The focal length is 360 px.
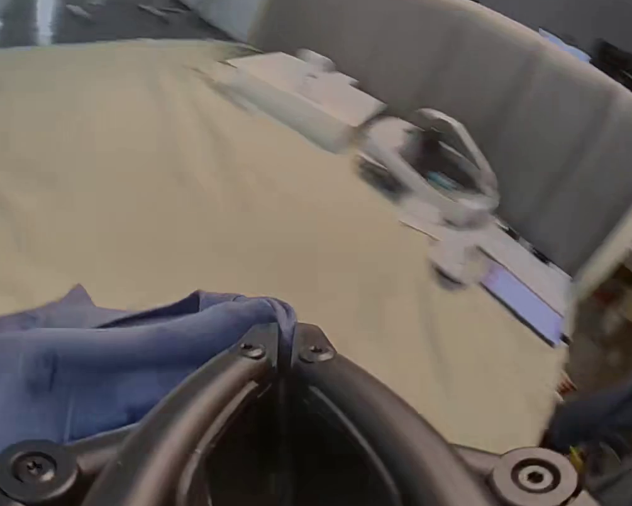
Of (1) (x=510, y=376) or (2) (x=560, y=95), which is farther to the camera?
(2) (x=560, y=95)

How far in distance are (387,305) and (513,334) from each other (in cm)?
20.1

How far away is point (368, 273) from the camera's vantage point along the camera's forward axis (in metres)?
0.433

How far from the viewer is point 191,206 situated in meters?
0.404

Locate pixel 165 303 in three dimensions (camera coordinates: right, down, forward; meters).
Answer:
(-0.134, 0.049, 0.305)

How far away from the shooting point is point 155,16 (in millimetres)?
2575

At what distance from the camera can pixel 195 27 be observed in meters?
2.651

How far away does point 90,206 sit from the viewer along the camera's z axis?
33.8cm

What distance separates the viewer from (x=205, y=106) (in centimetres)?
58.6

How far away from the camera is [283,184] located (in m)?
0.501

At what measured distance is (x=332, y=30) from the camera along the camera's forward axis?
756mm

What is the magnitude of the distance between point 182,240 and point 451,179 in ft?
1.577

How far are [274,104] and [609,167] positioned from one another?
64.1 cm

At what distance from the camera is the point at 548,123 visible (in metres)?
0.535

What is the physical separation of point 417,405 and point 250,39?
1.073 meters

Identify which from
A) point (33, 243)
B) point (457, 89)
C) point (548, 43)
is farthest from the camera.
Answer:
point (457, 89)

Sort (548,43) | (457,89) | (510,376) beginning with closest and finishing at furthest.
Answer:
(510,376) → (548,43) → (457,89)

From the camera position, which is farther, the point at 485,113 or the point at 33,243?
the point at 485,113

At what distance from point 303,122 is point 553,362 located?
0.572m

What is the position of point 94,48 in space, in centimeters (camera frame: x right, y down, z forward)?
(-51.6, -44.6, 62.0)

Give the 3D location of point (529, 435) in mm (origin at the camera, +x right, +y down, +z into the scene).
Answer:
(235, 216, 330)

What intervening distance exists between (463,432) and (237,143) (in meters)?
0.497
